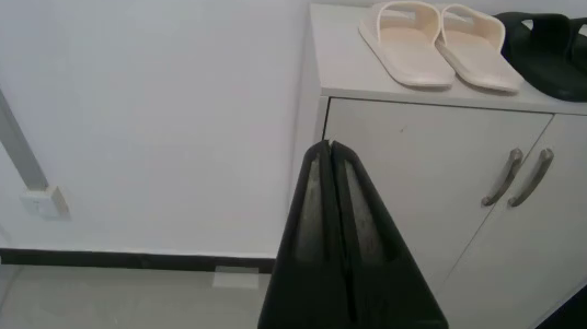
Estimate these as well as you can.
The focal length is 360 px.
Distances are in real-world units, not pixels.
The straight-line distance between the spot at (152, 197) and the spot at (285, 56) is 14.6 inches.
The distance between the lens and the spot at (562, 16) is 14.0 inches.
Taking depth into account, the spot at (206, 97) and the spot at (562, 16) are 17.7 inches apart.
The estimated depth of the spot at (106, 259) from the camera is 30.6 inches.
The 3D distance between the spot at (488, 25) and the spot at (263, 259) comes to 24.4 inches.
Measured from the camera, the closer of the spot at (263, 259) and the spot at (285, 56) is the spot at (285, 56).
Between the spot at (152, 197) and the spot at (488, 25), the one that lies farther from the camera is the spot at (152, 197).
